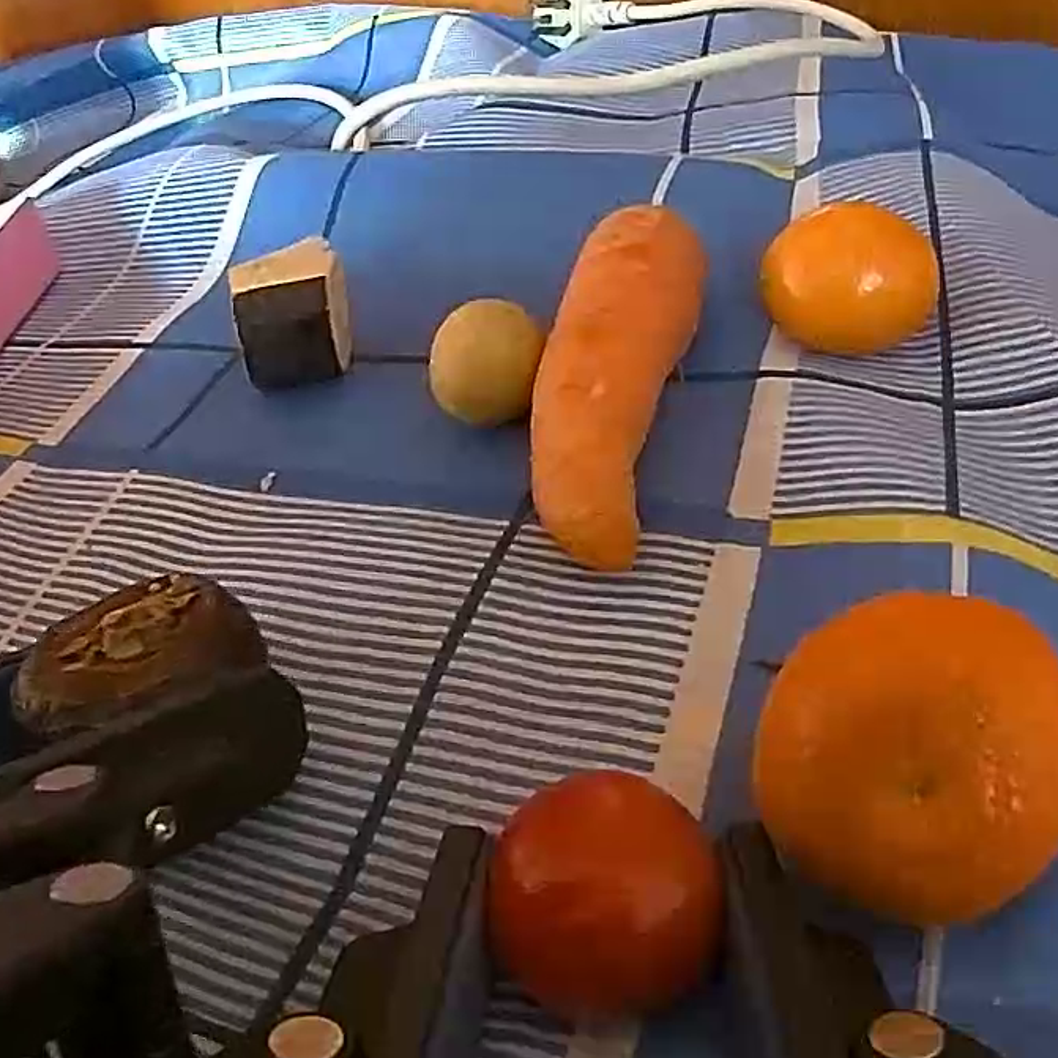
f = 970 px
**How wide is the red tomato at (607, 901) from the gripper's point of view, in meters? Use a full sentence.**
The red tomato at (607, 901) measures 0.027 meters across.

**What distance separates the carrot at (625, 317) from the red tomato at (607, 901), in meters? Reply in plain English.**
Straight-line distance, the carrot at (625, 317) to the red tomato at (607, 901): 0.122 meters.

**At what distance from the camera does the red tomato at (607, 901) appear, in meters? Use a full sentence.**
The red tomato at (607, 901) has a depth from the camera of 0.102 meters.

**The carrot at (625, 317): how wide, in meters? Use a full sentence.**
A gripper closing on the carrot at (625, 317) needs an opening of about 0.024 meters.

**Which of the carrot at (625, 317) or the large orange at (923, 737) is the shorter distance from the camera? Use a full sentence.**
Looking at the carrot at (625, 317) and the large orange at (923, 737), what sits nearer the lens is the large orange.

